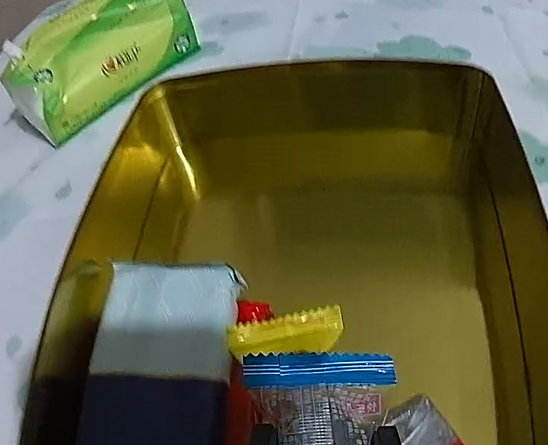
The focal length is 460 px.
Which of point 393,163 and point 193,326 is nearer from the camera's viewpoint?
point 193,326

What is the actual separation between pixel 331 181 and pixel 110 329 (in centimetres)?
12.9

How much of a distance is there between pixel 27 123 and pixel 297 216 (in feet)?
0.869

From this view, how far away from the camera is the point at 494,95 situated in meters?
0.194

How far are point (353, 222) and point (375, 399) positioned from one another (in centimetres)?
11.3

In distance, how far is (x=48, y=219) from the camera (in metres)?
0.260

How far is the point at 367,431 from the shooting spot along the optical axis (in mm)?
108

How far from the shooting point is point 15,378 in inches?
7.70

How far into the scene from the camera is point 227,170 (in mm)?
249

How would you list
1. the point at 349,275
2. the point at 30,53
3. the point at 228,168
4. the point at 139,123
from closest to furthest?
the point at 349,275, the point at 139,123, the point at 228,168, the point at 30,53

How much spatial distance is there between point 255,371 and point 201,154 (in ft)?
0.539

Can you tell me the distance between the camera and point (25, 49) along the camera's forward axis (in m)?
0.288

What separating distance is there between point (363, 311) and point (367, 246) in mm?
34

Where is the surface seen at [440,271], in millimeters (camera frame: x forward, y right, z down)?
(192, 73, 20)

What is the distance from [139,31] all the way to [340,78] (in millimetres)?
168

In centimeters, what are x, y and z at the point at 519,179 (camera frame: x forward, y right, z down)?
(16.6, 9.6, -2.1)

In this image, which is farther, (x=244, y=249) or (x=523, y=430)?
(x=244, y=249)

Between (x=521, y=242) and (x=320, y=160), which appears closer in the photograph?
(x=521, y=242)

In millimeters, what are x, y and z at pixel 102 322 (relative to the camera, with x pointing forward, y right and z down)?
(169, -68, 36)

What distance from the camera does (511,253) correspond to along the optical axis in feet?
0.599

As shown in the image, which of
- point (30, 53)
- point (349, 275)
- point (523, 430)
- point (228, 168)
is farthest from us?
point (30, 53)

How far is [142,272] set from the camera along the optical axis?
0.181 m

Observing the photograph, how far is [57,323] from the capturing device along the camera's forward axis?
0.155 metres
